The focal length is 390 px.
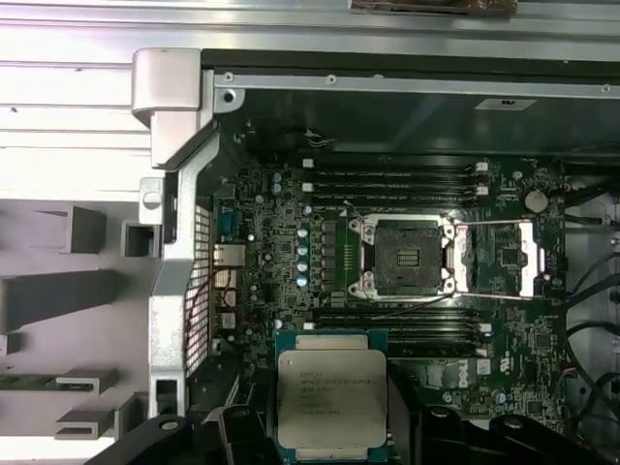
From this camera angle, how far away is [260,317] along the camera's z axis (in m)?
0.329

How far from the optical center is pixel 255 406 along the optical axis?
122 mm

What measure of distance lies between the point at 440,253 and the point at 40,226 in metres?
0.355

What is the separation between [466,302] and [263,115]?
0.767ft

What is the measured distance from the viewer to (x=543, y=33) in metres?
0.369

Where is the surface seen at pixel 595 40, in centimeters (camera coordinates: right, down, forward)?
(27.9, -19.3, 37.0)

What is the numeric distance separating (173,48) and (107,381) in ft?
0.915

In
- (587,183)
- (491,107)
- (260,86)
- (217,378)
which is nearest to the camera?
(260,86)

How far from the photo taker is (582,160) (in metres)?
0.347

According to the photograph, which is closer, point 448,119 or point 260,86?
point 260,86

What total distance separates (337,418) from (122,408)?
236 millimetres

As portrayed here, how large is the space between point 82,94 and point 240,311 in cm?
25.0

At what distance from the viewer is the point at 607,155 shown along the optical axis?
332 mm

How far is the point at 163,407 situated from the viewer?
17.9 centimetres

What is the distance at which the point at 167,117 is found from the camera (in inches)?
7.32

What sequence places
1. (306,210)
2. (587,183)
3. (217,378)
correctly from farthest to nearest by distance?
(587,183), (306,210), (217,378)

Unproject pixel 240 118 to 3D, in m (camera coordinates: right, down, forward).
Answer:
(-0.041, -0.073, 0.234)

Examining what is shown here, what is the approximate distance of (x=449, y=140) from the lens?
30.0 centimetres

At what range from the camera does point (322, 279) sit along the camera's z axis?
12.92 inches

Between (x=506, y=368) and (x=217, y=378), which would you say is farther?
(x=506, y=368)

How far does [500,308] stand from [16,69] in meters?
0.492

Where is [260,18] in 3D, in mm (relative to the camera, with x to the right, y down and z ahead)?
(-46, -208, 361)

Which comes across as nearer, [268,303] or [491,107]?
[491,107]
